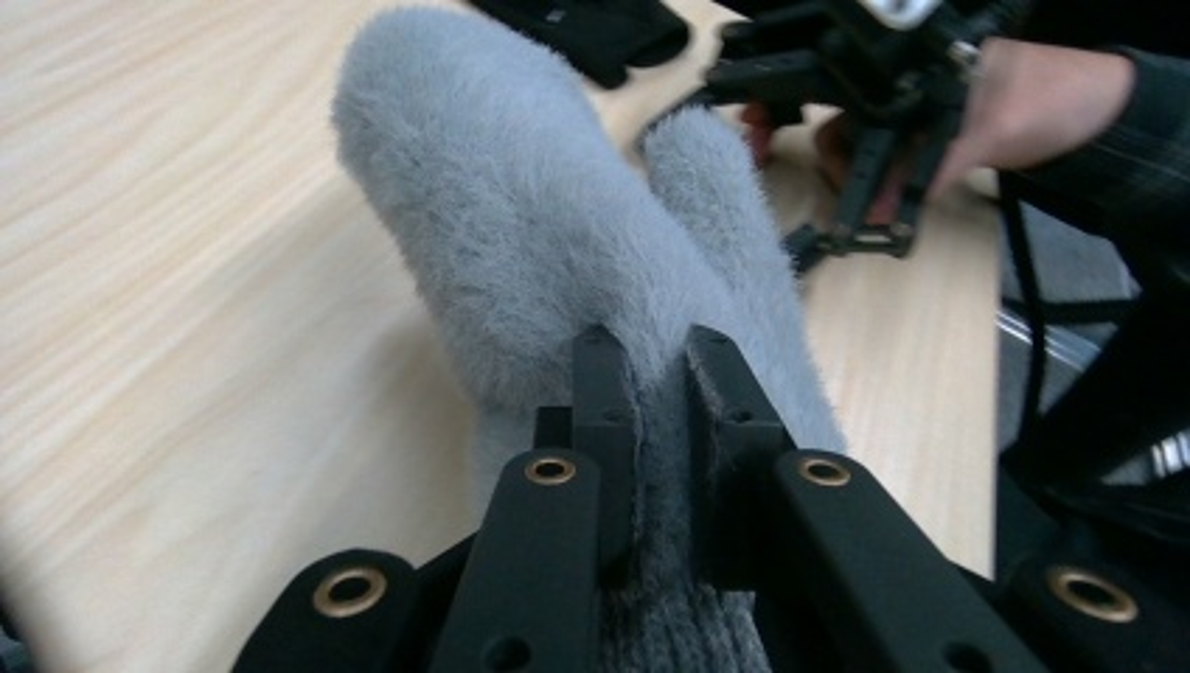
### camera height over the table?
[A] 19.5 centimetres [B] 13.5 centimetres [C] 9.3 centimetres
A

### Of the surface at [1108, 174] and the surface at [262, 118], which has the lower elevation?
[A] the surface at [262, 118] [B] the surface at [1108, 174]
A

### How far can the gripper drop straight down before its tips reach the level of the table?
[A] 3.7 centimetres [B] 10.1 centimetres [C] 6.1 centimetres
B

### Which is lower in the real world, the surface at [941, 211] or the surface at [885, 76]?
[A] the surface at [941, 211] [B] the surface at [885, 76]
A

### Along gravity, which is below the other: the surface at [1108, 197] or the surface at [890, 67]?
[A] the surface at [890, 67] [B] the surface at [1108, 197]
B

